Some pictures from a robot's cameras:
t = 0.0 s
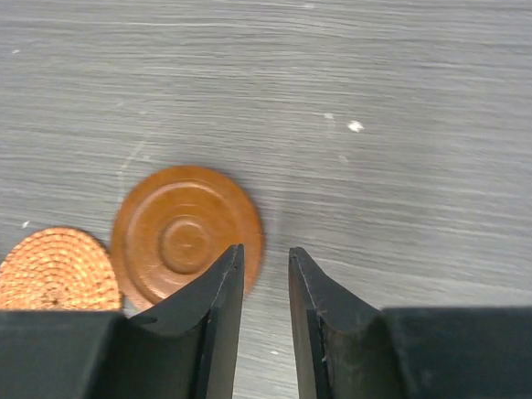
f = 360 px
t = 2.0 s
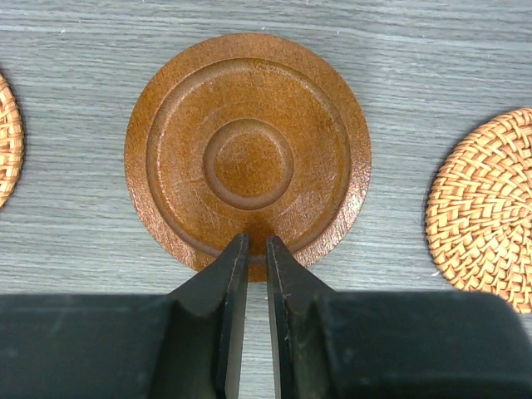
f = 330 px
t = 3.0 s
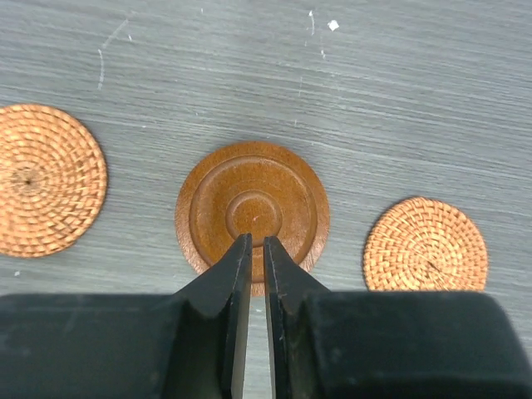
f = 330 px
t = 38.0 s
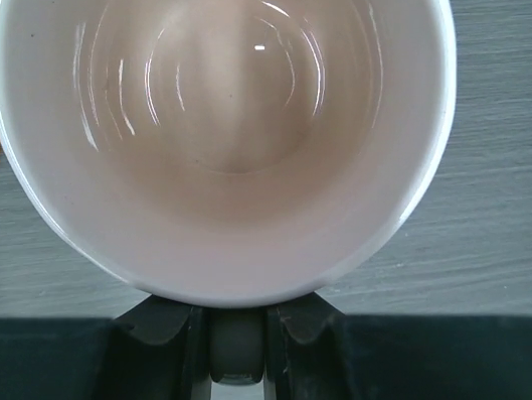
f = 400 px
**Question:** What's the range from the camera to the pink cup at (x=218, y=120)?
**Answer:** 0.130 m

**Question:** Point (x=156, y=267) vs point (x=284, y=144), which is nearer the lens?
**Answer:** point (x=156, y=267)

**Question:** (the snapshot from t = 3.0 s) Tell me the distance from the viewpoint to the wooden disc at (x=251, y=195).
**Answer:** 0.234 m

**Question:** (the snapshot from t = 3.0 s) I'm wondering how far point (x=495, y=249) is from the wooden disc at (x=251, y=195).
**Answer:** 0.200 m

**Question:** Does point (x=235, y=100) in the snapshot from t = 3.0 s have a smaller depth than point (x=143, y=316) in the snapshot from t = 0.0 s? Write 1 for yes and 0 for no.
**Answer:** 0

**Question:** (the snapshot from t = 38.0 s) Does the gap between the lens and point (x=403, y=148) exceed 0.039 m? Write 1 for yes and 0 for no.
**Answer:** 1

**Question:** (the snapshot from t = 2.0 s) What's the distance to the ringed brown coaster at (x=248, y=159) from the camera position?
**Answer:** 0.151 m

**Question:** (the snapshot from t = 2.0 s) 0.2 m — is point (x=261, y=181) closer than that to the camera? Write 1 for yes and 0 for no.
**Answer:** 1

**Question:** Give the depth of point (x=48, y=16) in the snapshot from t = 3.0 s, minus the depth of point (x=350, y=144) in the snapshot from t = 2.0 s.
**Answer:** 0.089 m

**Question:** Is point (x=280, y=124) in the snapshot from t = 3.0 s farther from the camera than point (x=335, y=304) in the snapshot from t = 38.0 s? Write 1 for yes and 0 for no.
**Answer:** 0

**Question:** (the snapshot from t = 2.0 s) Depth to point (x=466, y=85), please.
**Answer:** 0.150 m

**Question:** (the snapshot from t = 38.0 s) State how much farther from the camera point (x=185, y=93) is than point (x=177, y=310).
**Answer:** 0.044 m

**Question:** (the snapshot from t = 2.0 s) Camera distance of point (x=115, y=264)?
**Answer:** 0.163 m

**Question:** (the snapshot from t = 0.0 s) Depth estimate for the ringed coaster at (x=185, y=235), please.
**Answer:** 0.250 m

